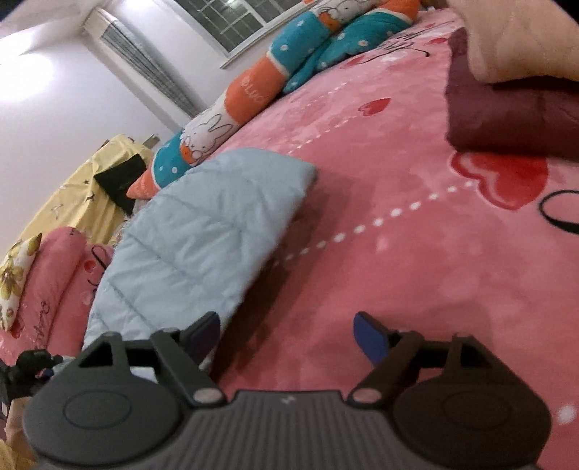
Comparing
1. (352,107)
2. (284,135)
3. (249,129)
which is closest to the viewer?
(352,107)

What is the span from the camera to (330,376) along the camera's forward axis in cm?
14.7

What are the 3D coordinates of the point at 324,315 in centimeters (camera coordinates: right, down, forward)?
(2.3, 4.3, 18.1)

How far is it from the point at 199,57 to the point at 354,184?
2395 mm

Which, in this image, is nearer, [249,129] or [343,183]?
[343,183]

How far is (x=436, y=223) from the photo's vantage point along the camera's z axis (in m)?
0.167

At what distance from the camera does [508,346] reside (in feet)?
0.297

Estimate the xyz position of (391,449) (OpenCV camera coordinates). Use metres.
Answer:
(0.019, 0.038, 0.039)

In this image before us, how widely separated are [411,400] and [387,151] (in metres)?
0.256

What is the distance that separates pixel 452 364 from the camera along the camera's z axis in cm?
6.4

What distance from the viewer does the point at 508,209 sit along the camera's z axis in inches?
5.16

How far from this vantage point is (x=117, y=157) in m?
1.466

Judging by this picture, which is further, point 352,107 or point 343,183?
point 352,107

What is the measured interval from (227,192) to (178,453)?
19.8 cm

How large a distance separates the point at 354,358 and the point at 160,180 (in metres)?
1.163

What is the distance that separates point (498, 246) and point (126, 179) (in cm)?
174.2

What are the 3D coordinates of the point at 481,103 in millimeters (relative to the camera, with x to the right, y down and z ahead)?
(143, -112, 140)

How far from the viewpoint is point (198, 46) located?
67.68 inches

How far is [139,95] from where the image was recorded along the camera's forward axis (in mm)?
1872

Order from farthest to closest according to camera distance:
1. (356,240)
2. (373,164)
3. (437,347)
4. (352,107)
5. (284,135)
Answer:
(284,135) > (352,107) > (373,164) > (356,240) > (437,347)

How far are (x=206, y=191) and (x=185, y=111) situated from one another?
2.363 metres

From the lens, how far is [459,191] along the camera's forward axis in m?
0.168

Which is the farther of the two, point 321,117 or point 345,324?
point 321,117
